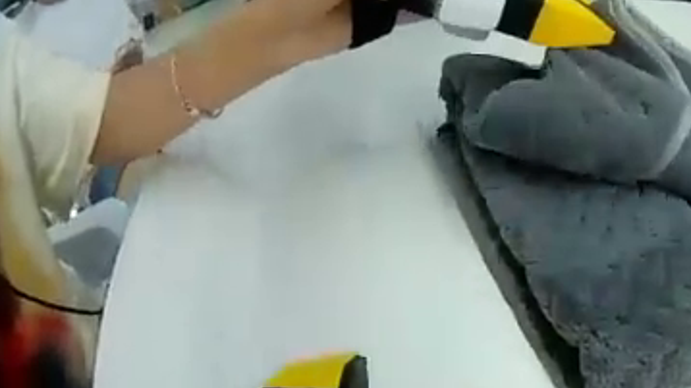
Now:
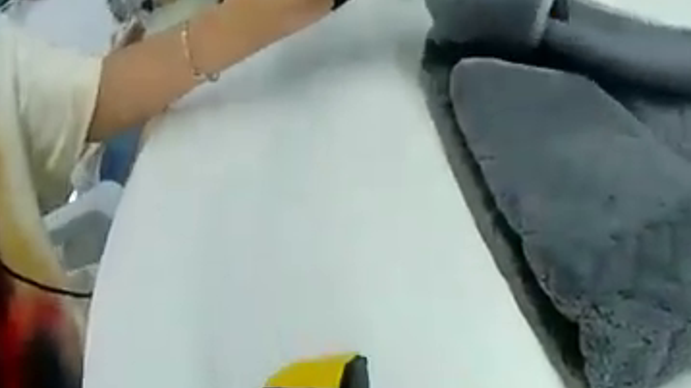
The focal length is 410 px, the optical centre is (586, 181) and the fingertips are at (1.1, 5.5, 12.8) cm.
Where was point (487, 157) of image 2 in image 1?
[492, 188]
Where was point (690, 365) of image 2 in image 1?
[682, 385]
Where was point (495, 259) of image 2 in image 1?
[499, 287]
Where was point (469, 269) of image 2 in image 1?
[473, 293]
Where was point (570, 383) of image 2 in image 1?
out of view
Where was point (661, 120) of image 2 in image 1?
[656, 150]
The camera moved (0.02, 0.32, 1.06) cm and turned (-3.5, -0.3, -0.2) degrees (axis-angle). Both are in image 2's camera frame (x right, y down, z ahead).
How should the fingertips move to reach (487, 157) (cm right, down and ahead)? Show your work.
In image 1: (492, 188)
Lens distortion: small
Without the rotation = (492, 188) rotated by (3.5, 0.3, 0.2) degrees = (494, 163)
Parallax in x = 494 - 487 = 7 px, too small to triangulate
Estimated depth ≈ 20.5 cm
Right of the camera = (x - centre x) × depth / focal length = (487 - 586) × 20.5 / 410 = -5.0 cm
Down from the camera = (y - centre y) × depth / focal length = (157 - 181) × 20.5 / 410 = -1.2 cm
From the fingertips = (right, down, depth) - fingertips = (-5.0, -1.2, 20.5) - (1.1, 5.5, 12.8) = (-6.1, -6.7, 7.7) cm
Would the fingertips close on that exact spot? no
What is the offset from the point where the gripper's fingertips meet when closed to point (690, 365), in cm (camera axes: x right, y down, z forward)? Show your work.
In image 1: (682, 385)
Lens distortion: too large to triangulate
Estimated depth ≈ 13.7 cm
Right of the camera ≈ 3.8 cm
Down from the camera ≈ 6.8 cm
From the fingertips = (right, down, depth) - fingertips = (3.8, 6.8, 13.7) - (1.1, 5.5, 12.8) = (2.7, 1.3, 0.9) cm
Would the fingertips close on that exact spot? maybe
